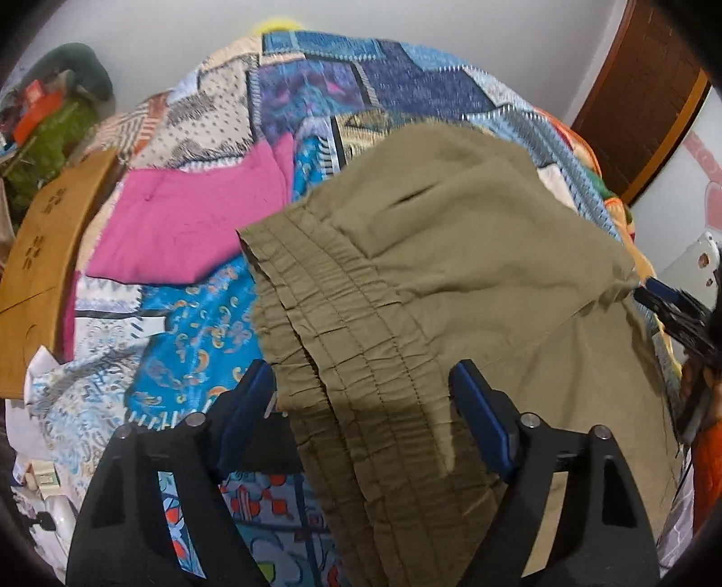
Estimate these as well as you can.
Of the point at (x=533, y=104) and the point at (x=350, y=342), the lower depth value goes to the point at (x=350, y=342).
In terms of distance to the camera, between the gathered elastic waistband @ (x=343, y=325) and the point at (x=343, y=122) the larger belongs to the point at (x=343, y=122).
The pink cloth @ (x=190, y=226) lies at roughly 0.236 metres from the camera.
The distance from the camera to the patchwork quilt @ (x=316, y=86) is 0.355 metres.
The depth gap between the point at (x=406, y=413) and the farther point at (x=390, y=308) is 0.023 metres.
